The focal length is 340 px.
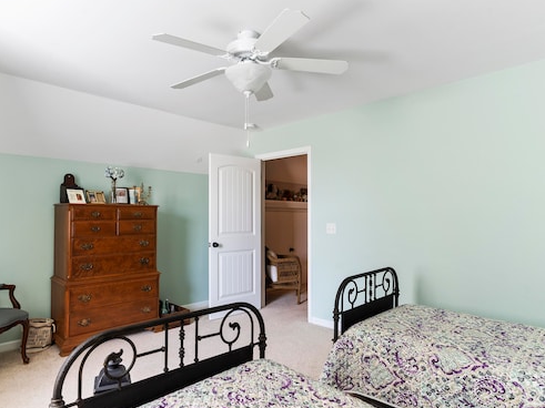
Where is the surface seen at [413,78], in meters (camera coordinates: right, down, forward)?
(1.19, -1.07, 3.04)

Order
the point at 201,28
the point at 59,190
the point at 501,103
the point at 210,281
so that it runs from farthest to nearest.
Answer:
the point at 210,281 > the point at 59,190 > the point at 501,103 > the point at 201,28

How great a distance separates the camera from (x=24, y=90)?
9.37 feet

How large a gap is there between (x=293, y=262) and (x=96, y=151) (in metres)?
3.17

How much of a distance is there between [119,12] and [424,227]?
299 cm

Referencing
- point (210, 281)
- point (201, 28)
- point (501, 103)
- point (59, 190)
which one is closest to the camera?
point (201, 28)

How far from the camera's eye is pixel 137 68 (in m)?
2.64

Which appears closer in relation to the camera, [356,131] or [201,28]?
[201,28]

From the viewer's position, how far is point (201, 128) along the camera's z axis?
4243mm

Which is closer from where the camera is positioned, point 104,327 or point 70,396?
point 70,396

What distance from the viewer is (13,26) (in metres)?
2.00

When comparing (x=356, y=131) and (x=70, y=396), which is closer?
(x=70, y=396)

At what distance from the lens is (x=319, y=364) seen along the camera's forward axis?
3.00 meters

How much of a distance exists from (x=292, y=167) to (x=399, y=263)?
3491mm

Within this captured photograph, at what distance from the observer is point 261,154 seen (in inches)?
188

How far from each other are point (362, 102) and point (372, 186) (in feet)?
2.89

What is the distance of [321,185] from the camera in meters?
4.10

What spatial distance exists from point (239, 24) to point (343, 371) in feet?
7.22

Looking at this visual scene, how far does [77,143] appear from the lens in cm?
350

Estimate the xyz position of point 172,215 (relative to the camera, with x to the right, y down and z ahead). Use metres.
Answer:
(-1.35, 0.16, 4.54)

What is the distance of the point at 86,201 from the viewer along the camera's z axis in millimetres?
3593

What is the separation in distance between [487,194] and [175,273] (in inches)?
142

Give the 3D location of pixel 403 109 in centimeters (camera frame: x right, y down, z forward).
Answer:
(126, -92, 348)
